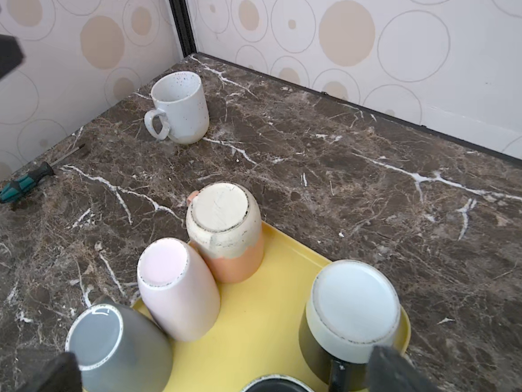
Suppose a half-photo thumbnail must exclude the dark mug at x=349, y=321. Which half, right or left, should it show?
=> left
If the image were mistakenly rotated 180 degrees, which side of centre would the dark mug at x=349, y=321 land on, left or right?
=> left
